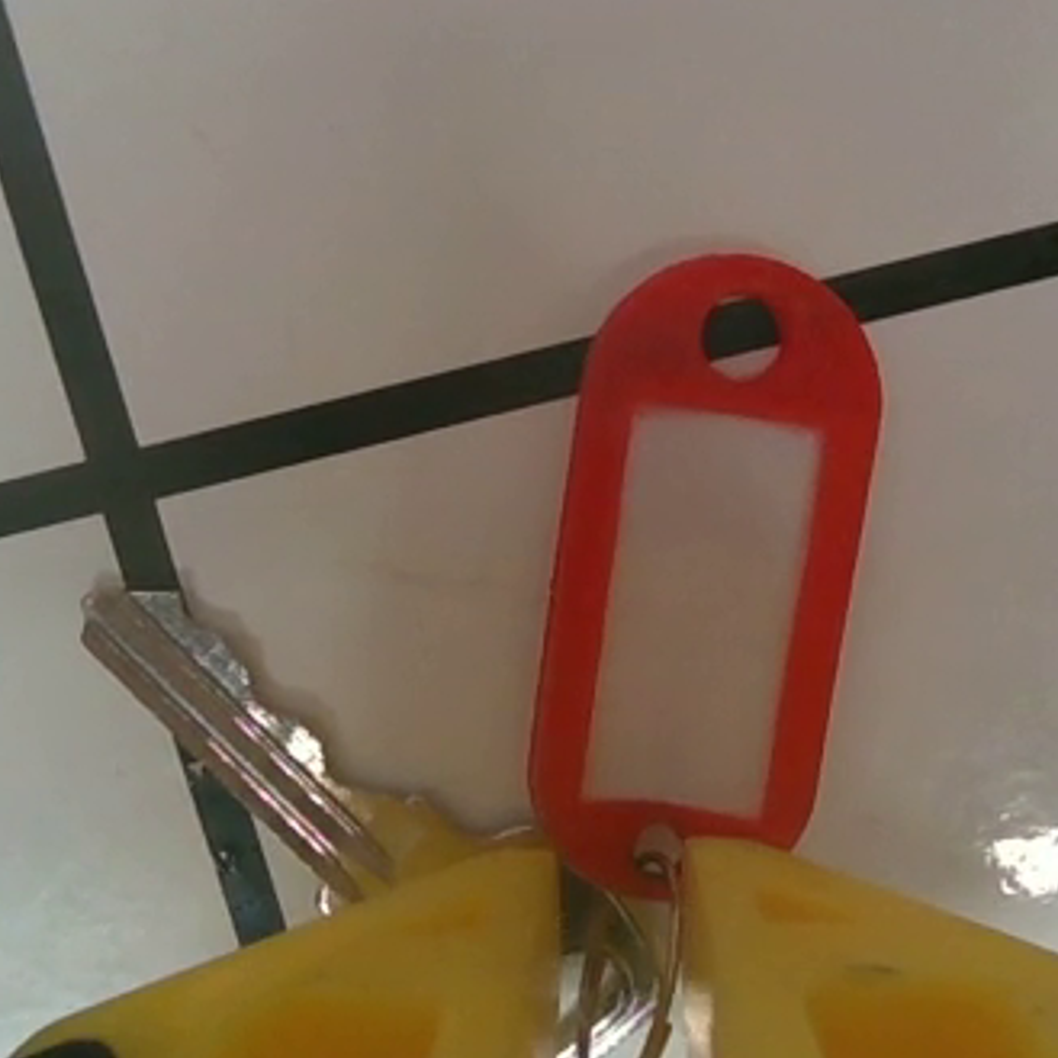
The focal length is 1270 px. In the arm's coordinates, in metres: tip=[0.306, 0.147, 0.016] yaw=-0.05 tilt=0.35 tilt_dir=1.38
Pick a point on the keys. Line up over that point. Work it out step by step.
Keys: at (258, 766)
Spot straight below the gripper: (617, 869)
Gap right in the picture ≈ -0.027 m
Gap up in the picture ≈ 0.009 m
Picture right, in the arm's axes = (cos(yaw), sin(yaw)) = (cos(-0.05), sin(-0.05)) = (0.999, -0.050)
Picture up, in the arm's axes = (-sin(yaw), cos(yaw)) = (0.050, 0.999)
Move = gap right · picture right + gap up · picture up = -0.027 · (0.999, -0.050) + 0.009 · (0.050, 0.999) = (-0.027, 0.010) m
Goal = tip + move = (0.306, 0.147) + (-0.027, 0.010) = (0.279, 0.157) m
Length of the move = √((-0.027)² + 0.010²) = 0.029 m
Already lined up (within 0.02 m)? 0.029 ≥ 0.02, so no
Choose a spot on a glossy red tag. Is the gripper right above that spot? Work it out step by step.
Glossy red tag: at (699, 590)
Spot straight below the gripper: (617, 869)
Gap right in the picture ≈ 0.006 m
Gap up in the picture ≈ 0.022 m
Picture right, in the arm's axes = (cos(yaw), sin(yaw)) = (cos(-0.05), sin(-0.05)) = (0.999, -0.050)
Picture up, in the arm's axes = (-sin(yaw), cos(yaw)) = (0.050, 0.999)
Move = gap right · picture right + gap up · picture up = 0.006 · (0.999, -0.050) + 0.022 · (0.050, 0.999) = (0.007, 0.022) m
Goal = tip + move = (0.306, 0.147) + (0.007, 0.022) = (0.313, 0.169) m
Length of the move = √(0.007² + 0.022²) = 0.023 m
Lined up (within 0.02 m)? 0.023 ≥ 0.02, so no
